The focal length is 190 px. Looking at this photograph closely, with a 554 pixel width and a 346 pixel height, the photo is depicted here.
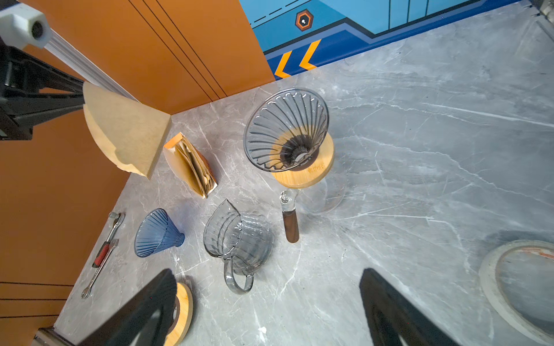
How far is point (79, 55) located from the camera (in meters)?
0.670

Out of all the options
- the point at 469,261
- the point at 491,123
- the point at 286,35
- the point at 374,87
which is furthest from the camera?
the point at 286,35

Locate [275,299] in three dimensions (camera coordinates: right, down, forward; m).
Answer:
(0.008, 0.204, 0.322)

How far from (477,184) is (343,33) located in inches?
16.79

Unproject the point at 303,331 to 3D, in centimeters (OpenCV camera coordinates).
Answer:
(5.0, 22.5, 28.5)

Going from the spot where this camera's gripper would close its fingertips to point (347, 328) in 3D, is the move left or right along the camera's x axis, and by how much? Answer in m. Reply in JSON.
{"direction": "right", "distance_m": 0.107}

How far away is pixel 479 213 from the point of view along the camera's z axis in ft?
0.855

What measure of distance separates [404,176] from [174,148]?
48.9cm

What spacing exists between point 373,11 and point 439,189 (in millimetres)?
408

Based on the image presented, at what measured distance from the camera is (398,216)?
0.300m

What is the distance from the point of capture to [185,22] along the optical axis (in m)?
0.536

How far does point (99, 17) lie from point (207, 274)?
0.728 metres

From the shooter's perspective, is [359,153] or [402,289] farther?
[359,153]

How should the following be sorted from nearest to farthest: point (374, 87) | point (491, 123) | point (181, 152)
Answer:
point (491, 123) → point (374, 87) → point (181, 152)

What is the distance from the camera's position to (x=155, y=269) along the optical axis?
1.530 ft

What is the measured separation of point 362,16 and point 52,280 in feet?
3.626

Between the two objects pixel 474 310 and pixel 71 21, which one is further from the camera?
pixel 71 21

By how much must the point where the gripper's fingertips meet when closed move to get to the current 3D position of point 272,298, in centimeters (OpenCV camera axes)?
(0.5, 15.4, 22.9)

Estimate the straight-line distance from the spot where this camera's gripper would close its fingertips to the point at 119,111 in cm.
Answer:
25.6

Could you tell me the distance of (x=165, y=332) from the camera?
0.083m

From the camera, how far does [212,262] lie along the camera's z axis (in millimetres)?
406

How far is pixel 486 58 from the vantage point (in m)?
0.355

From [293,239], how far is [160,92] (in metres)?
0.758

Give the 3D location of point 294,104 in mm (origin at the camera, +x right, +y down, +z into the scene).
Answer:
(32, -79, 260)

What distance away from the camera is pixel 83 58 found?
0.678 meters

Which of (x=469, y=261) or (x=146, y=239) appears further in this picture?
(x=146, y=239)

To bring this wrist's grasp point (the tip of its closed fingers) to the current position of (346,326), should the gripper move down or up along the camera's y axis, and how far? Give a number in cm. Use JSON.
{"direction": "down", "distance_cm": 15.4}
